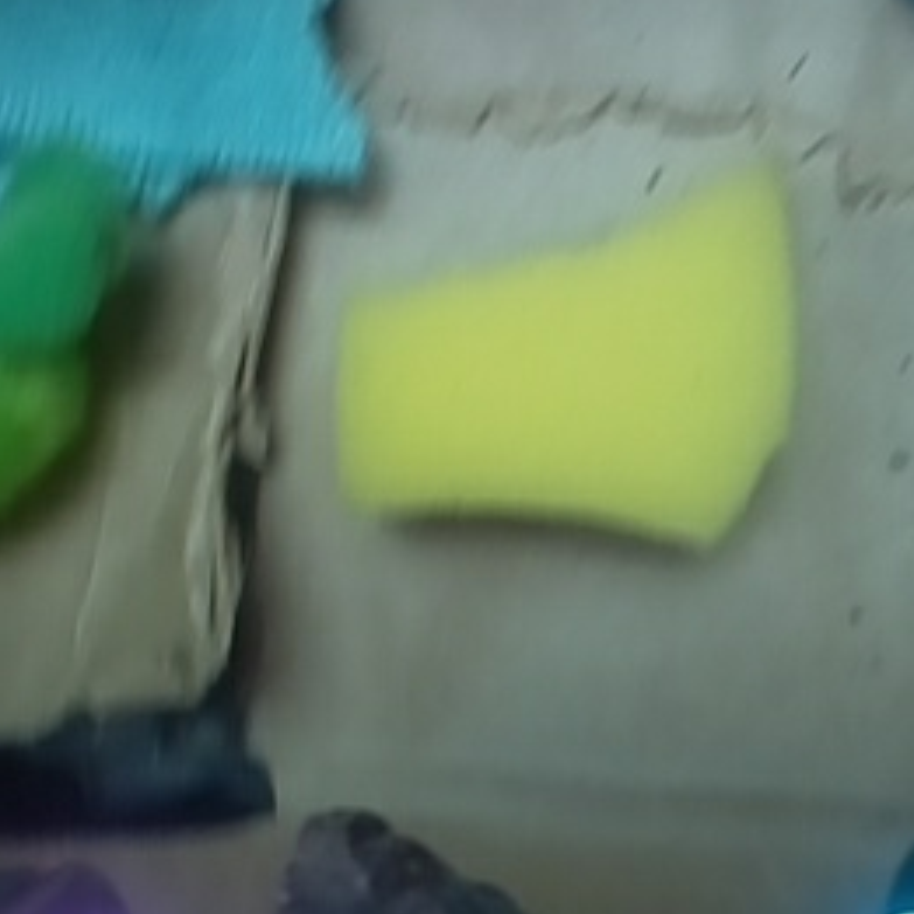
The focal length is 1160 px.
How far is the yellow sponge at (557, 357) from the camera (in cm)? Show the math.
True size: about 5.3 cm
Edge pixels: (341, 357), (793, 357)
Size in the image = 793 - 341 = 452 px
Depth = focal length * true size / size in the image = 1160 * 5.3 / 452 = 13.6 cm
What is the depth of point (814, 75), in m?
0.16
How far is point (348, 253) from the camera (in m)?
0.16
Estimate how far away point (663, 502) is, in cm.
13.8
